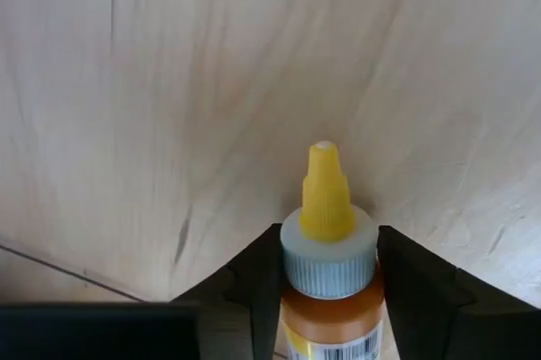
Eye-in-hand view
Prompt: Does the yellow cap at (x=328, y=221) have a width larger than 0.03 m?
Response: no

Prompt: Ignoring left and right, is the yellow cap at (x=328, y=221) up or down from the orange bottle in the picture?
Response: up

